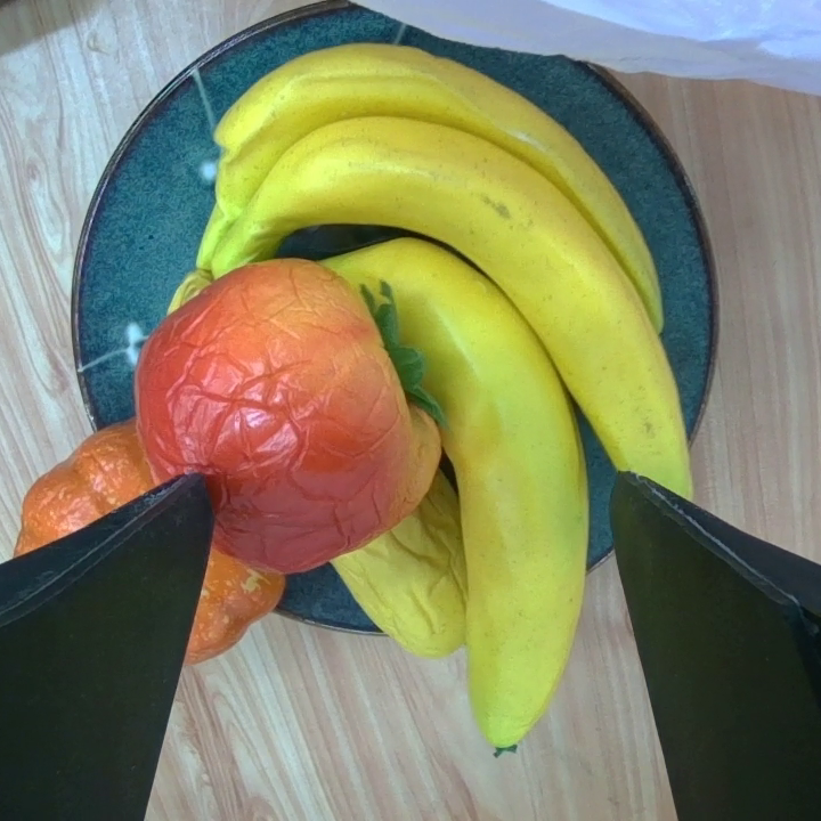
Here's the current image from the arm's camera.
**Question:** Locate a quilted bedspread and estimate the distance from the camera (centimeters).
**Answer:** I can't spot any quilted bedspread.

**Question:** By how much should the gripper move forward to bring its tips level with the red fruit @ (x=283, y=411)? Round it.
**Answer:** Roughly 1 cm ahead of the tips.

